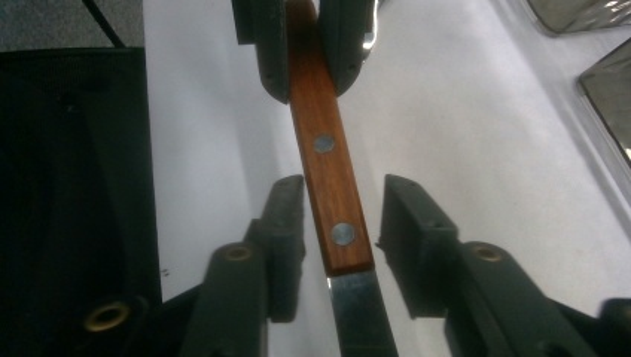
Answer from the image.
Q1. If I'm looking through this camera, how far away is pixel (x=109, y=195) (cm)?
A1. about 17.7 cm

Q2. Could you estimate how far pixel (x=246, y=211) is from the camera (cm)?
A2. about 13.7 cm

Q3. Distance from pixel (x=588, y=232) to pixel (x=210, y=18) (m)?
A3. about 0.222 m

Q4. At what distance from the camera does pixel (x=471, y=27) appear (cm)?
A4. about 19.9 cm

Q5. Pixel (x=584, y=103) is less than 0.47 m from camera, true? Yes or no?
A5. yes

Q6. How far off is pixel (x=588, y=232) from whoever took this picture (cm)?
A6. about 16.0 cm

